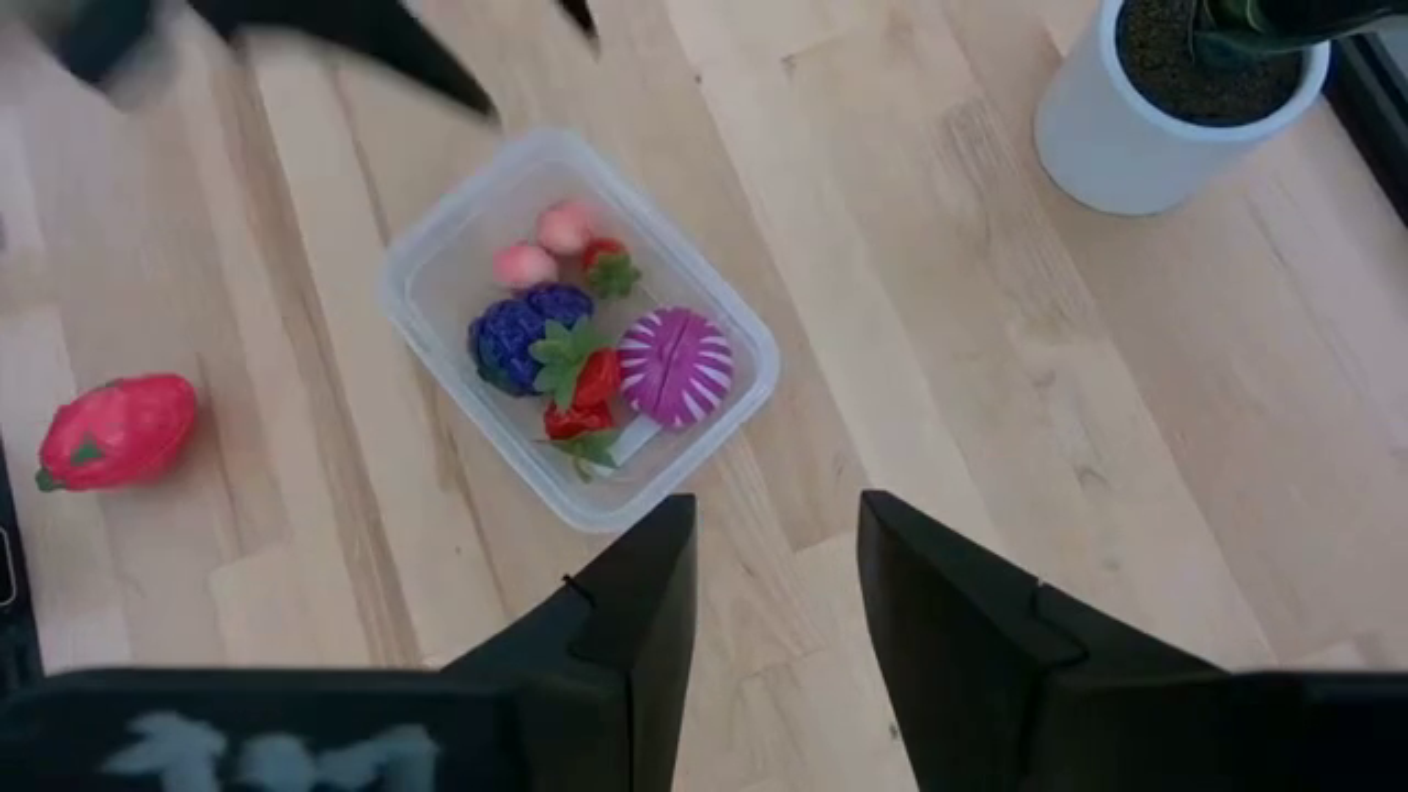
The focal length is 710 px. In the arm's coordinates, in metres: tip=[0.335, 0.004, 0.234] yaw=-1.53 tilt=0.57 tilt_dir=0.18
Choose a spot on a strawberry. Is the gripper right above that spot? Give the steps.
Strawberry: at (608, 267)
Where the gripper would land: (775, 538)
Gap right in the image ≈ -0.081 m
Gap up in the image ≈ 0.132 m
Image right, in the arm's axes = (cos(yaw), sin(yaw)) = (cos(-1.53), sin(-1.53)) = (0.041, -0.999)
Image up, in the arm's axes = (-sin(yaw), cos(yaw)) = (0.999, 0.041)
Move = gap right × image right + gap up × image up = -0.081 × (0.041, -0.999) + 0.132 × (0.999, 0.041) = (0.129, 0.086) m
New position = tip + move = (0.335, 0.004) + (0.129, 0.086) = (0.464, 0.090) m
Length of the move = √(0.129² + 0.086²) = 0.155 m
Lined up (within 0.02 m)? 0.155 ≥ 0.02, so no
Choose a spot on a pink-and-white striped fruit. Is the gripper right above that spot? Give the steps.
Pink-and-white striped fruit: at (676, 355)
Where the gripper would land: (775, 538)
Gap right in the image ≈ -0.042 m
Gap up in the image ≈ 0.080 m
Image right, in the arm's axes = (cos(yaw), sin(yaw)) = (cos(-1.53), sin(-1.53)) = (0.041, -0.999)
Image up, in the arm's axes = (-sin(yaw), cos(yaw)) = (0.999, 0.041)
Move = gap right × image right + gap up × image up = -0.042 × (0.041, -0.999) + 0.080 × (0.999, 0.041) = (0.078, 0.045) m
New position = tip + move = (0.335, 0.004) + (0.078, 0.045) = (0.413, 0.049) m
Length of the move = √(0.078² + 0.045²) = 0.090 m
Lined up (within 0.02 m)? 0.090 ≥ 0.02, so no
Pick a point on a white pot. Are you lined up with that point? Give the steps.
White pot: at (1131, 157)
Where the gripper would land: (775, 538)
Gap right in the image ≈ 0.164 m
Gap up in the image ≈ 0.168 m
Image right, in the arm's axes = (cos(yaw), sin(yaw)) = (cos(-1.53), sin(-1.53)) = (0.041, -0.999)
Image up, in the arm's axes = (-sin(yaw), cos(yaw)) = (0.999, 0.041)
Move = gap right × image right + gap up × image up = 0.164 × (0.041, -0.999) + 0.168 × (0.999, 0.041) = (0.175, -0.157) m
New position = tip + move = (0.335, 0.004) + (0.175, -0.157) = (0.510, -0.153) m
Length of the move = √(0.175² + (-0.157)²) = 0.235 m
Lined up (within 0.02 m)? 0.235 ≥ 0.02, so no
